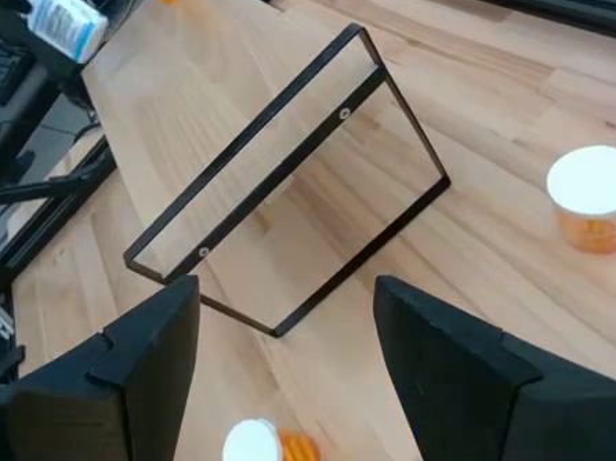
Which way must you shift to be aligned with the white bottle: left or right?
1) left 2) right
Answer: 1) left
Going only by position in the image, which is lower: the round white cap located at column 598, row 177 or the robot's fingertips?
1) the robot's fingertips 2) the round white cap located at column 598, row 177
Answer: 1) the robot's fingertips
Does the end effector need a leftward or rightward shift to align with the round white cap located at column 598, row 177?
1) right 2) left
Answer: 1) right
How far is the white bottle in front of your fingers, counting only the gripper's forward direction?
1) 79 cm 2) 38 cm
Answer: 2) 38 cm
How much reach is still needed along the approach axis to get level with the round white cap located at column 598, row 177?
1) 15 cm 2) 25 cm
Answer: 1) 15 cm
